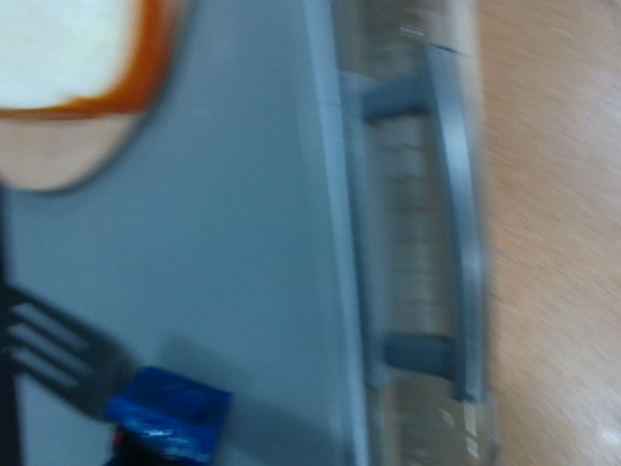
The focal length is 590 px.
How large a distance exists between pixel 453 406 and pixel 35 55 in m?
0.281

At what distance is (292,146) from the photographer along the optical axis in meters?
0.252

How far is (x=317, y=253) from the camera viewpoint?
250mm

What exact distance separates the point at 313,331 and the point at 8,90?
16.5 centimetres

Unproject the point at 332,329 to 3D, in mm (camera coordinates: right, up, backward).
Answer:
(5, -41, -248)

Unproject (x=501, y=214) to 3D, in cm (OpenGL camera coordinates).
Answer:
(14.0, 1.3, -46.0)

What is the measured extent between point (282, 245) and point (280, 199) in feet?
0.066

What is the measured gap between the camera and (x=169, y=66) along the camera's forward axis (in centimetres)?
26.7

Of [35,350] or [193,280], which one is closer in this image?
[193,280]

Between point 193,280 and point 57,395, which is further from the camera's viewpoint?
point 57,395

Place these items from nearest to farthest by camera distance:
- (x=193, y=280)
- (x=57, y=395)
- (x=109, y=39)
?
(x=109, y=39)
(x=193, y=280)
(x=57, y=395)

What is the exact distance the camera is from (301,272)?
25.2cm

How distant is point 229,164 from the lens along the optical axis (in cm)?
26.2

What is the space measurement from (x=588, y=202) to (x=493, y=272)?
0.280 ft

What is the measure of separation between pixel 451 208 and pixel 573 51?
290 millimetres

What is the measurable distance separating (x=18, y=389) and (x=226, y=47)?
0.668ft

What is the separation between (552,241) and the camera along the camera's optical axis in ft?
1.469

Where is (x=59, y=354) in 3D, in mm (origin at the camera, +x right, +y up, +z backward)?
(-130, -61, -297)

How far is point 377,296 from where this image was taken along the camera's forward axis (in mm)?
251

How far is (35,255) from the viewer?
0.302 meters

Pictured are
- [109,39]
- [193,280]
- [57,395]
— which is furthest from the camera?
[57,395]

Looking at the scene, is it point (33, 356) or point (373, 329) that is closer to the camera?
point (373, 329)

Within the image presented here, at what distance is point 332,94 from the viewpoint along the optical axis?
247 mm
